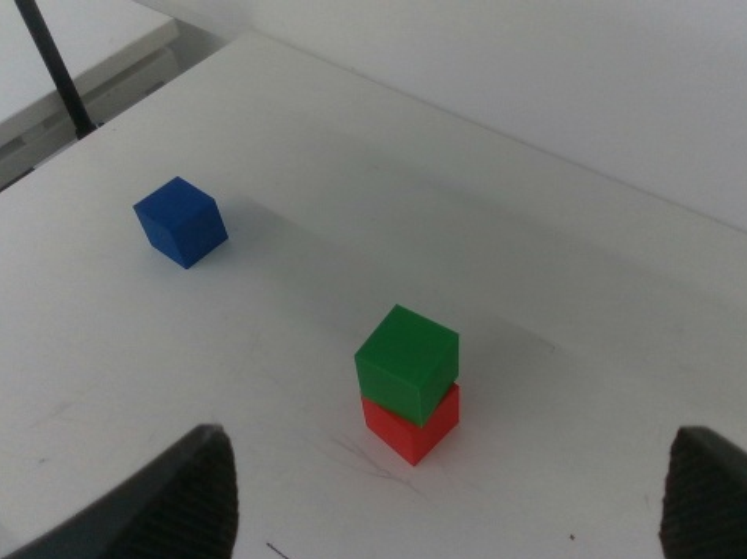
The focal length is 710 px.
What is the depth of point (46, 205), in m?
0.697
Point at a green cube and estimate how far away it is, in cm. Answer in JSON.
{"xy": [408, 353], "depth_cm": 45.7}
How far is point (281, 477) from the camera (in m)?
0.509
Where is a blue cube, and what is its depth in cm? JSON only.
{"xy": [178, 211], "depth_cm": 60.8}
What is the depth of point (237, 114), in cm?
78.5
